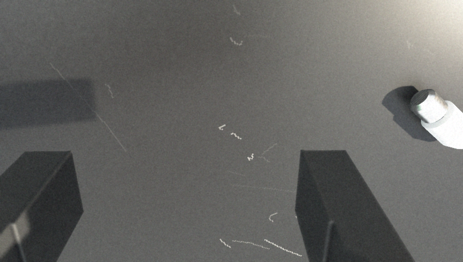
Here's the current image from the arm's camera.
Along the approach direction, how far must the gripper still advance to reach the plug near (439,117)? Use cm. 7.4 cm.
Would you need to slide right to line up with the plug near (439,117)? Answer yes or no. Yes.
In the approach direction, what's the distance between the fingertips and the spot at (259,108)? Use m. 0.089 m.
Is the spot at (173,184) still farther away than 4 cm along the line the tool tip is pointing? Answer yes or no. Yes.
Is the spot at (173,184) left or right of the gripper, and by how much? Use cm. Left: 1.9 cm.
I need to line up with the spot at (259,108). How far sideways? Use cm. Right: 2.8 cm.
